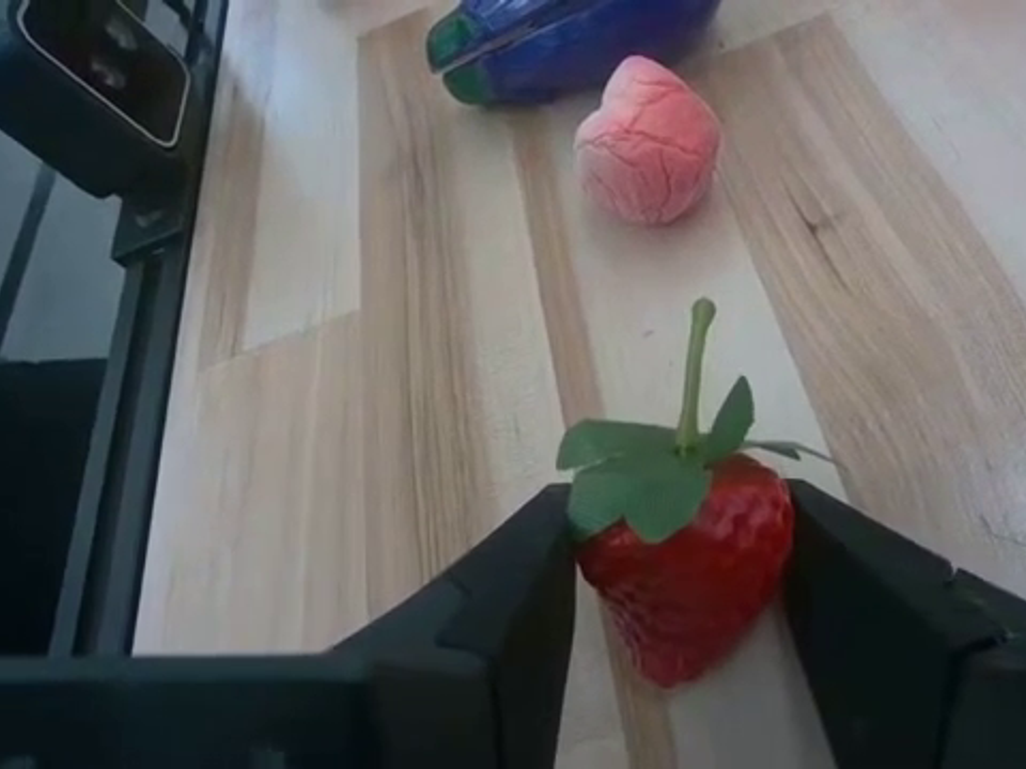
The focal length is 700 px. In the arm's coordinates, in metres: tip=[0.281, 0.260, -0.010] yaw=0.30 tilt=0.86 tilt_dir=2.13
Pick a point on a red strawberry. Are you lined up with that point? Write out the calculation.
Red strawberry: pixel (682, 560)
Where the gripper would land if lowered vertically: (677, 506)
Offset right in the image ≈ 0.002 m
Offset up in the image ≈ -0.012 m
Image right, in the arm's axes = (cos(yaw), sin(yaw)) = (cos(0.30), sin(0.30)) = (0.955, 0.296)
Image up, in the arm's axes = (-sin(yaw), cos(yaw)) = (-0.296, 0.955)
Move = offset right × image right + offset up × image up = 0.002 × (0.955, 0.296) + (-0.012) × (-0.296, 0.955) = (0.005, -0.011) m
New position = tip + move = (0.281, 0.260) + (0.005, -0.011) = (0.286, 0.249) m
Length of the move = √(0.005² + (-0.011)²) = 0.012 m
Lined up (within 0.02 m)? 0.012 < 0.02, so yes
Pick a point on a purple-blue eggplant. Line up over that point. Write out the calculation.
Purple-blue eggplant: pixel (567, 39)
Where the gripper would land if lowered vertically: (677, 506)
Offset right in the image ≈ -0.020 m
Offset up in the image ≈ 0.108 m
Image right, in the arm's axes = (cos(yaw), sin(yaw)) = (cos(0.30), sin(0.30)) = (0.955, 0.296)
Image up, in the arm's axes = (-sin(yaw), cos(yaw)) = (-0.296, 0.955)
Move = offset right × image right + offset up × image up = -0.020 × (0.955, 0.296) + 0.108 × (-0.296, 0.955) = (-0.051, 0.097) m
New position = tip + move = (0.281, 0.260) + (-0.051, 0.097) = (0.230, 0.357) m
Length of the move = √((-0.051)² + 0.097²) = 0.110 m
Lined up already (within 0.02 m)? 0.110 ≥ 0.02, so no
